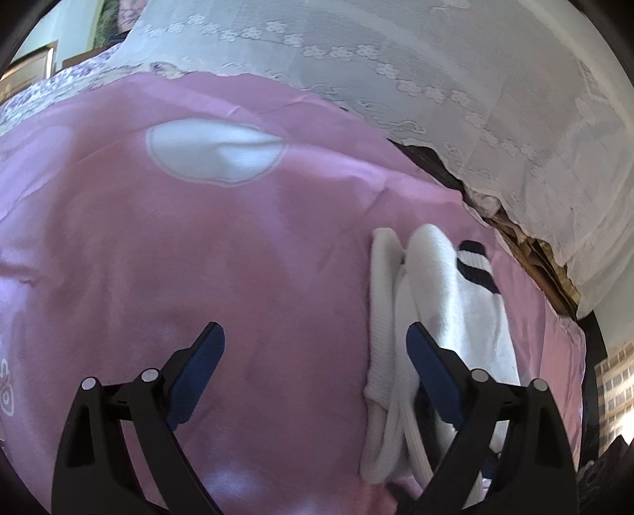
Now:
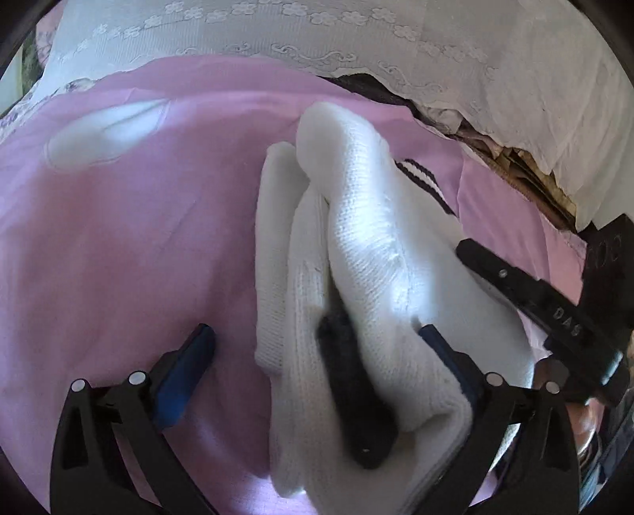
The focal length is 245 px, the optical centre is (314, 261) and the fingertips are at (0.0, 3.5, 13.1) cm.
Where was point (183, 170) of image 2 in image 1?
[305, 222]
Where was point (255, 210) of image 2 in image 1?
[368, 283]
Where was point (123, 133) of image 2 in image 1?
[240, 159]
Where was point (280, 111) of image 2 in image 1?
[373, 182]
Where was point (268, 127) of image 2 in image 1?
[365, 197]
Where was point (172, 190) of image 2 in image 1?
[297, 239]
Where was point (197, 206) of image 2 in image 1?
[324, 260]
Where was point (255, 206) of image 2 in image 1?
[368, 280]
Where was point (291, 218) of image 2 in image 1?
[393, 297]
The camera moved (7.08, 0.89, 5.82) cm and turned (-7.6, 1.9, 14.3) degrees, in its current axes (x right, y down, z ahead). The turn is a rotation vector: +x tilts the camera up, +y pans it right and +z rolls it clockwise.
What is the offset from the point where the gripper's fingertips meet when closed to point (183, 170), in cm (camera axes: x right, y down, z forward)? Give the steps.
Same point in image 1: (305, 222)
Lens distortion: too large to triangulate
Depth by eye ≈ 15.1 cm
Right of the camera ≈ -9.6 cm
Down from the camera ≈ -6.6 cm
From the fingertips = (right, down, depth) - fingertips = (-9.6, -6.6, 15.1) - (0.0, 3.5, 13.1) = (-9.6, -10.1, 2.0) cm
Between the fingers? no
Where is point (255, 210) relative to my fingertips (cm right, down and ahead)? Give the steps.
Same point in image 1: (368, 283)
Lens distortion: small
Corrected for the turn = (368, 283) rotated by (7.6, -1.9, -14.3) degrees = (359, 238)
Disparity in x = 359 - 255 = 104 px
Pixels from centre = 359 - 314 = 45 px
Depth = (focal length * move right - pixels from centre * move ahead) / disparity = (245 * 7.08 - 45 * 5.82) / 104 = (1734.6 - 261.9) / 104 = 1472.7 / 104 = 14.2 cm
Right of the camera ≈ -3.6 cm
Down from the camera ≈ -3.1 cm
From the fingertips = (right, down, depth) - fingertips = (-3.6, -3.1, 14.2) - (0.0, 3.5, 13.1) = (-3.6, -6.6, 1.1) cm
Between the fingers? no
